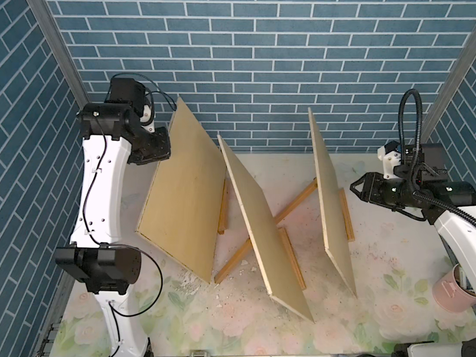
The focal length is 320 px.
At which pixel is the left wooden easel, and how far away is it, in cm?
(223, 221), 96.7 cm
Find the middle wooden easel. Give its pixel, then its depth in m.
(225, 222), 0.963 m
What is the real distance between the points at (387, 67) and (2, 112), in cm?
105.1
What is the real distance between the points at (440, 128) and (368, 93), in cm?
28.9
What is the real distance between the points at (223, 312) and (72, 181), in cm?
62.9
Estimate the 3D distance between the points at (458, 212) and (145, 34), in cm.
89.0
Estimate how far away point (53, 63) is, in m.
0.94
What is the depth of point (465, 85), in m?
0.98
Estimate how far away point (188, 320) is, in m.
0.84
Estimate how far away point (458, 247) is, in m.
0.50
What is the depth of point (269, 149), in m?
1.26
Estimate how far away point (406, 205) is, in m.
0.64
